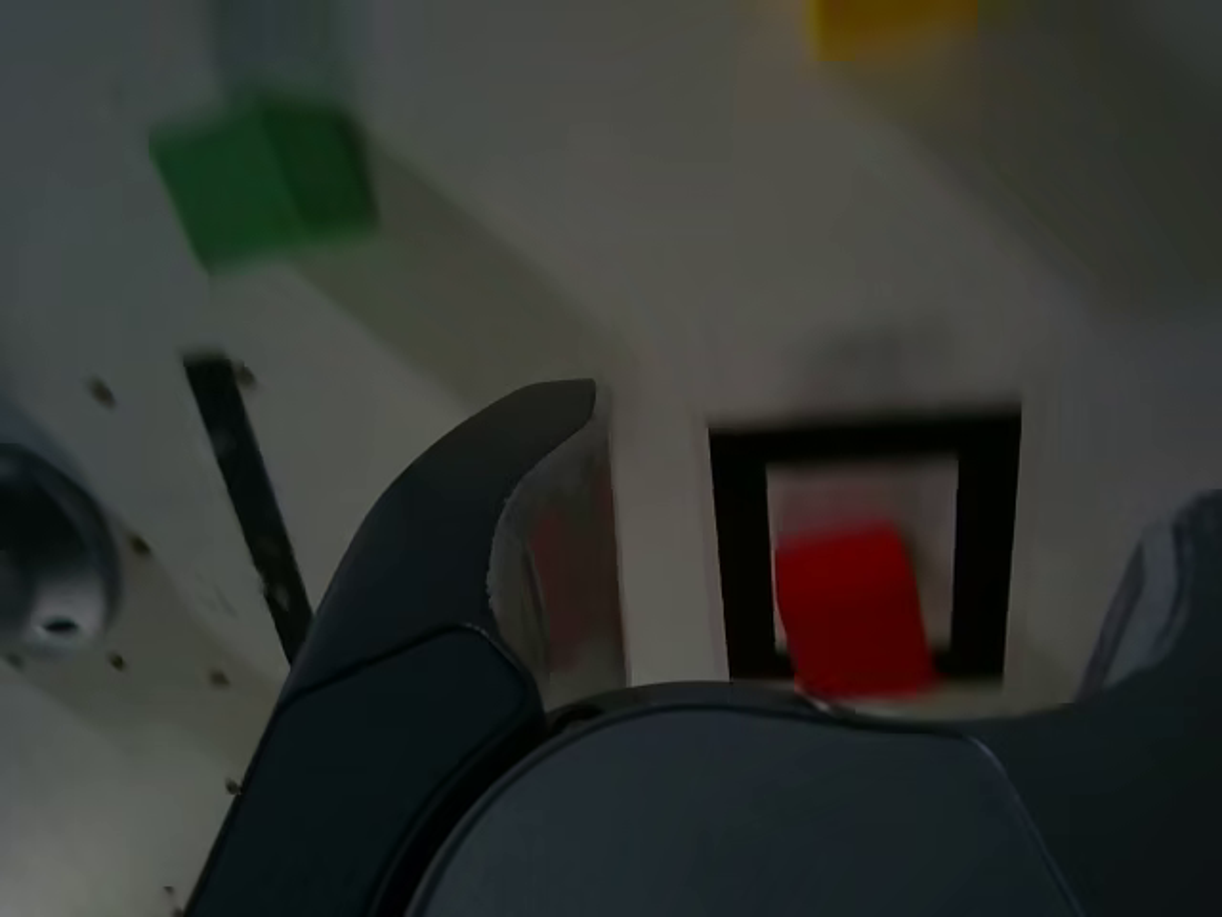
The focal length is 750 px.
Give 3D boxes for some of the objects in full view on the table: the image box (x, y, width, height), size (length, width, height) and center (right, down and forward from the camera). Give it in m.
1. green cube: [151, 97, 225, 174]; [0.043, 0.040, 0.041]; [-0.102, -0.083, 0.224] m
2. red cube: [775, 523, 161, 174]; [0.041, 0.038, 0.045]; [0.078, 0.049, 0.244] m

